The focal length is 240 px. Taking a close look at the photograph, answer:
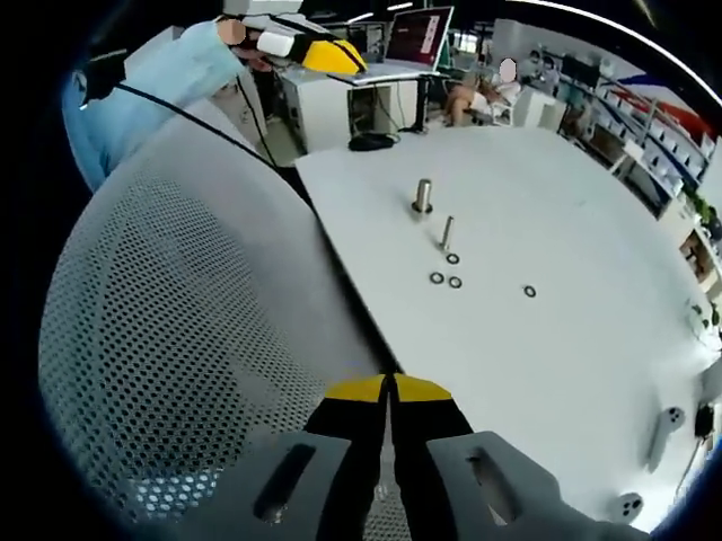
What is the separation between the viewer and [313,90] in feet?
4.852

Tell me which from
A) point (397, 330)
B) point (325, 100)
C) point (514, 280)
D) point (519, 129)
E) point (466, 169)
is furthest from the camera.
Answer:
point (325, 100)

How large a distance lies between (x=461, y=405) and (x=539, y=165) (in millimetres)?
672

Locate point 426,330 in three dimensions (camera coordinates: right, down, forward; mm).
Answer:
(64, 70, 272)

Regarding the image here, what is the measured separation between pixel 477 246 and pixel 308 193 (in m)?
0.331

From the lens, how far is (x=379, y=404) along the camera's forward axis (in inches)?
3.30

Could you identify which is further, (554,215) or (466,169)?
(466,169)

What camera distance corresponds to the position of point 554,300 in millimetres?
278

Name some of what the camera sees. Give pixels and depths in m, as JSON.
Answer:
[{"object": "thin threaded stud", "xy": [448, 233], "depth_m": 0.322}, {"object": "thicker metal post", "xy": [423, 196], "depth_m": 0.348}, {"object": "white table", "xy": [543, 372], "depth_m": 0.222}]

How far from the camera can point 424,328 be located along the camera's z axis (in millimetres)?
273

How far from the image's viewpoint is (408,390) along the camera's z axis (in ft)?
0.290

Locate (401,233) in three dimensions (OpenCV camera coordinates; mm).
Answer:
(43, -59, 363)

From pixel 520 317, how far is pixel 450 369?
123 millimetres

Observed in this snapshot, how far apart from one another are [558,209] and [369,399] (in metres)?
0.558

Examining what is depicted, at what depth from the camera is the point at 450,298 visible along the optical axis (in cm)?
29.5

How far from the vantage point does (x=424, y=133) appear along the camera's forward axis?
602 mm

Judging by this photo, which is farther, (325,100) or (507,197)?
(325,100)

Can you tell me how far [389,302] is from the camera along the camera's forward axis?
0.974 ft
